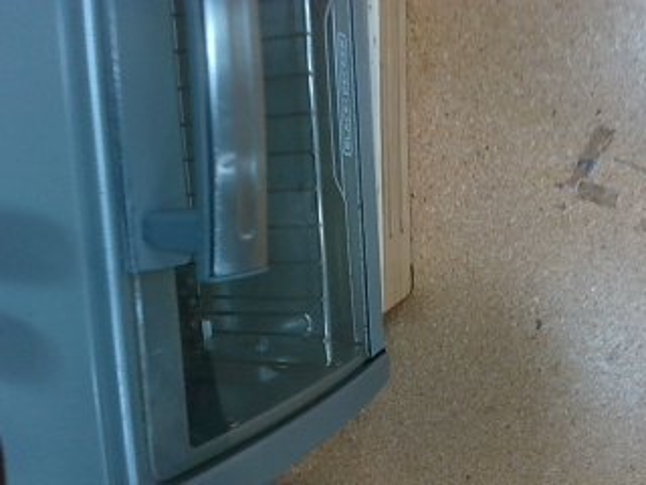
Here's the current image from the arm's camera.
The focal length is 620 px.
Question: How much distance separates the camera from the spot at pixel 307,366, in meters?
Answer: 0.306 meters

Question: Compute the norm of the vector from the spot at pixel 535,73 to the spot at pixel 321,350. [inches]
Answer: 8.5 inches

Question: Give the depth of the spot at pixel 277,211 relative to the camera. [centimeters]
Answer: 30.2 centimeters

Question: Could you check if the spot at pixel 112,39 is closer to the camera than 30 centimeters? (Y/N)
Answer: Y

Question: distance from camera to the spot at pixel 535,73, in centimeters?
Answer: 37.8 centimeters

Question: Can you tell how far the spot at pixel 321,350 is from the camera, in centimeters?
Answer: 30.4 centimeters

